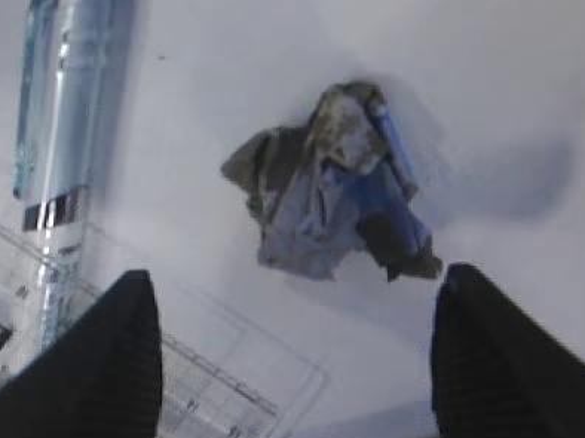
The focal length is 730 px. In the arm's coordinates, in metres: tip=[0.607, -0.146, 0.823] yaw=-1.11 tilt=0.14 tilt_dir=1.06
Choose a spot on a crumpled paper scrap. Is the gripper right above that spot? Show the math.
Crumpled paper scrap: at (331, 183)
Spot straight below the gripper: (294, 259)
Gap right in the picture: about 0.006 m
Gap up in the picture: about 0.013 m
Picture right, in the arm's axes = (cos(yaw), sin(yaw)) = (cos(-1.11), sin(-1.11)) = (0.445, -0.896)
Picture up, in the arm's axes = (-sin(yaw), cos(yaw)) = (0.896, 0.445)
Move = gap right * picture right + gap up * picture up = 0.006 * (0.445, -0.896) + 0.013 * (0.896, 0.445) = (0.014, 0.000) m
New position = tip + move = (0.607, -0.146) + (0.014, 0.000) = (0.621, -0.146) m
Length of the move = sqrt(0.014^2 + 0.000^2) = 0.014 m
Lined up (within 0.02 m)? 0.014 < 0.02, so yes
